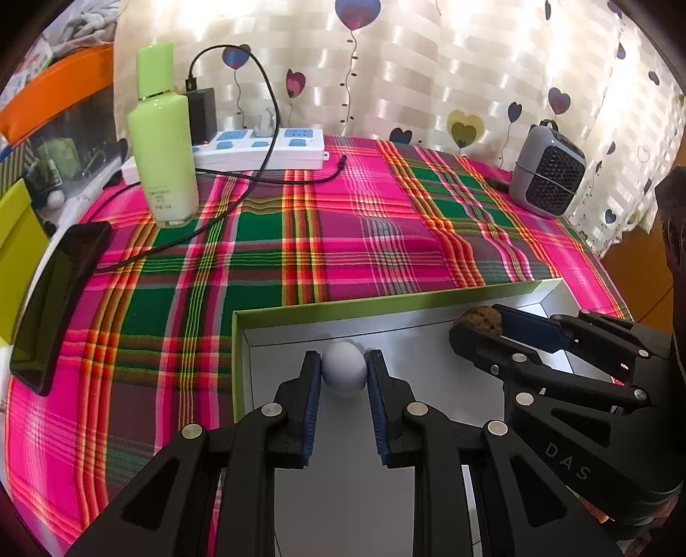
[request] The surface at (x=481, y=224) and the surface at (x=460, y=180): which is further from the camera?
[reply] surface at (x=460, y=180)
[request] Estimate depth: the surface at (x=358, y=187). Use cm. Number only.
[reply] 26
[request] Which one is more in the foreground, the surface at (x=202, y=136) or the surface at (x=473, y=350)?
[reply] surface at (x=473, y=350)
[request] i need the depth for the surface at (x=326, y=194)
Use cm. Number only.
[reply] 23
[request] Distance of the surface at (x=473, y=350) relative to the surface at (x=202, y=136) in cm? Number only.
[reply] 32
